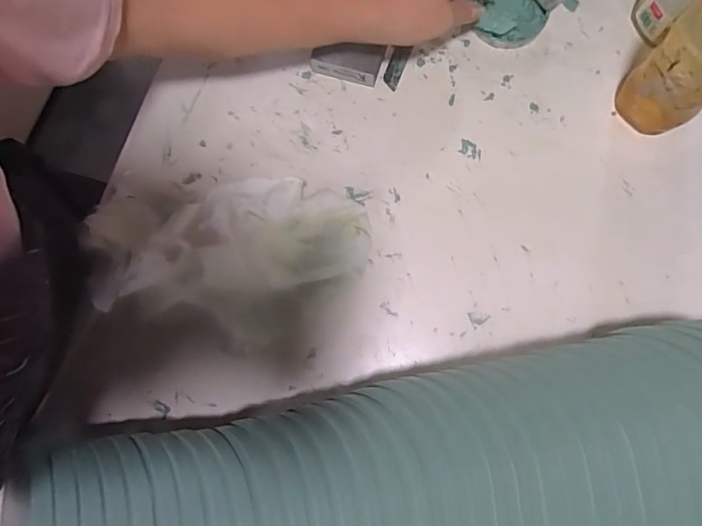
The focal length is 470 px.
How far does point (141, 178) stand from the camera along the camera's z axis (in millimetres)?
462

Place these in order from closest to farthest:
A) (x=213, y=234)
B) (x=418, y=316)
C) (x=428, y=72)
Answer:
1. (x=213, y=234)
2. (x=418, y=316)
3. (x=428, y=72)

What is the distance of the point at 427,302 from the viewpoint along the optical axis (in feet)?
1.464

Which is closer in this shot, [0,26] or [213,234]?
[0,26]

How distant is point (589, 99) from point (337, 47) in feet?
0.877

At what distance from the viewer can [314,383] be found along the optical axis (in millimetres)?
432

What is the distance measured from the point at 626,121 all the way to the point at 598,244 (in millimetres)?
135

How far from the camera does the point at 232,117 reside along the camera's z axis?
49.1cm

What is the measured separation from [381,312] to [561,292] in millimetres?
173

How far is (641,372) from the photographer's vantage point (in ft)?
1.032

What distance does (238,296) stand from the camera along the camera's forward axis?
404 mm

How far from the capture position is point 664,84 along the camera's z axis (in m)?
0.407

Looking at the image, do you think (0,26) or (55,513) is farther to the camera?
(55,513)

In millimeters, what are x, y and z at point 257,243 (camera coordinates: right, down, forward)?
(-81, -17, 406)

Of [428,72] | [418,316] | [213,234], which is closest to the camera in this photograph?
[213,234]

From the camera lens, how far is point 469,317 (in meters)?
0.440

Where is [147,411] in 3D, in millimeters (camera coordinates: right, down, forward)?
(-185, 135, 436)

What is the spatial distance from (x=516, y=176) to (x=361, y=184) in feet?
0.513

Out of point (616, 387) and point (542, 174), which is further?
point (542, 174)

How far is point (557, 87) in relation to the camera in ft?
1.589

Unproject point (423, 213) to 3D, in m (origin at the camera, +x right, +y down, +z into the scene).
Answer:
(0.072, -0.049, 0.466)

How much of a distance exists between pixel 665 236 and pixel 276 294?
0.378 metres

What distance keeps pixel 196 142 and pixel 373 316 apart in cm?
25.5
